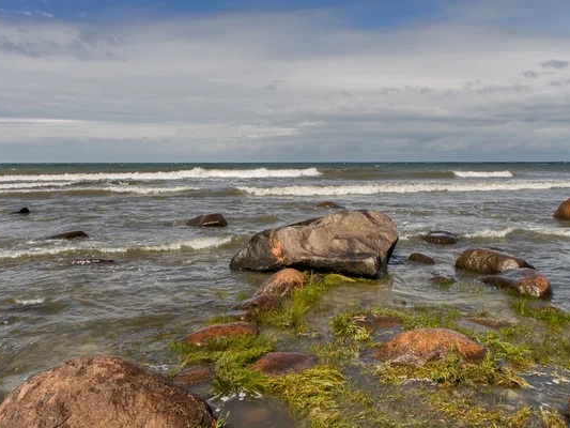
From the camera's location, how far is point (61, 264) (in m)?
11.8

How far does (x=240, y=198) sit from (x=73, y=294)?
20.4m

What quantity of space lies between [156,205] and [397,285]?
17419 millimetres

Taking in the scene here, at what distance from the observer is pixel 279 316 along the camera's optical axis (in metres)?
7.78

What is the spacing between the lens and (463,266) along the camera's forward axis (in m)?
11.3

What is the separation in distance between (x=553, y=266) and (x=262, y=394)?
9206mm

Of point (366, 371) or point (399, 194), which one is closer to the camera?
point (366, 371)

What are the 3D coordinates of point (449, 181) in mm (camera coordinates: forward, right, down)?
(46621, 16100, -3185)

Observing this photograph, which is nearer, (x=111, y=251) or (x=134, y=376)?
(x=134, y=376)

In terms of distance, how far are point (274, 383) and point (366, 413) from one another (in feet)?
3.55

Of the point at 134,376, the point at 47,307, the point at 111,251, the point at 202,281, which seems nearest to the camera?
the point at 134,376

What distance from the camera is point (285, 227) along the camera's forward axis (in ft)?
37.3

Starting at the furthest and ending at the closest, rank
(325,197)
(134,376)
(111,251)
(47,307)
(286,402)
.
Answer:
(325,197) → (111,251) → (47,307) → (286,402) → (134,376)

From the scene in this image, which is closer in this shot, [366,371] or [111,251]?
[366,371]

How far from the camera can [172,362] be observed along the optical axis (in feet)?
20.1

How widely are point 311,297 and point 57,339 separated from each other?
4261 mm

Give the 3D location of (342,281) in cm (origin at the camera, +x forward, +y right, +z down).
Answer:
(1034, 125, 147)

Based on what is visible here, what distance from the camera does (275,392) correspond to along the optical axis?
5.17 metres

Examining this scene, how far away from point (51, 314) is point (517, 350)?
7.22 metres

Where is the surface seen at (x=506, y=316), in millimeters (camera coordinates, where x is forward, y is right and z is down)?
(7951, 3695, 1705)

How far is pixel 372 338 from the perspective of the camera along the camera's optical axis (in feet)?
22.2

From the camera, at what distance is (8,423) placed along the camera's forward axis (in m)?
3.82

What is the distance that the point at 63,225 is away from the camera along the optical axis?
18.5 metres
